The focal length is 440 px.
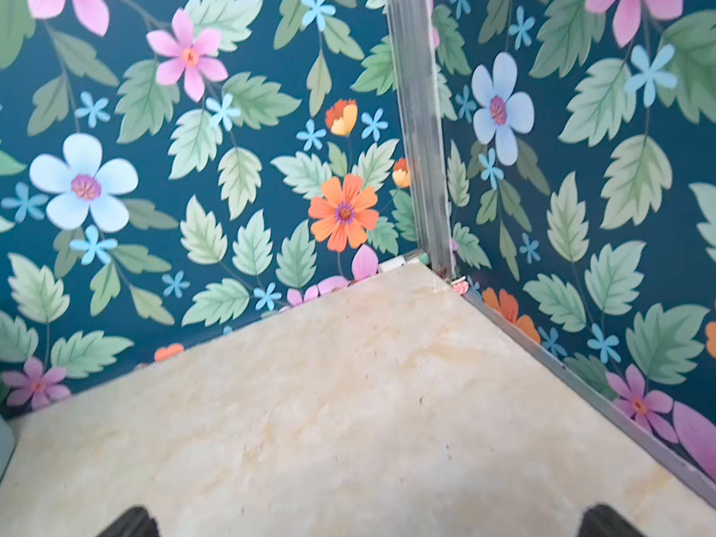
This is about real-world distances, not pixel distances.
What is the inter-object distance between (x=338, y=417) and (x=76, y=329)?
0.299 meters

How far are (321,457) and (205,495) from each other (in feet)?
0.288

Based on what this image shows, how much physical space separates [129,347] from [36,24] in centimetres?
29.4

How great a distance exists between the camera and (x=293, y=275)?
0.524m

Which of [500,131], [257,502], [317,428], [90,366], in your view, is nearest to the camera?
[257,502]

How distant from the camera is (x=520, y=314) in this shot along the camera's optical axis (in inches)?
18.37

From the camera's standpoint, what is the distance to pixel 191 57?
1.345 ft

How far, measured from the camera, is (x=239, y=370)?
0.430m

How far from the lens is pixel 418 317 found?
453 millimetres

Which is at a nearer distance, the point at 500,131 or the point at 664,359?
the point at 664,359

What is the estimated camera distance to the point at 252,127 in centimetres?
45.1

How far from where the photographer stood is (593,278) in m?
0.358

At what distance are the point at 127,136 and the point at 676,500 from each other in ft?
1.629

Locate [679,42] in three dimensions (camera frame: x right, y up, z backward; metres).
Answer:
(0.176, 0.115, -0.252)

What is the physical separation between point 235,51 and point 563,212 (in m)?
0.328

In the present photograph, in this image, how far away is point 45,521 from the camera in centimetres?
31.4

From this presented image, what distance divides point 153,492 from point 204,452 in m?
0.044

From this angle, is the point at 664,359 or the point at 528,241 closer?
the point at 664,359

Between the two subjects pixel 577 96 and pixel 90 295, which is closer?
pixel 577 96

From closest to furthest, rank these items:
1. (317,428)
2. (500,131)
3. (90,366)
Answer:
(317,428)
(500,131)
(90,366)

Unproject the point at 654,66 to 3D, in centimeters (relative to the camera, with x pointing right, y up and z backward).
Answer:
(17.4, 11.0, -27.0)

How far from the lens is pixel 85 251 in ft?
1.396

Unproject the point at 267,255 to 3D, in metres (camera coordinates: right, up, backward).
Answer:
(-0.105, 0.013, -0.503)
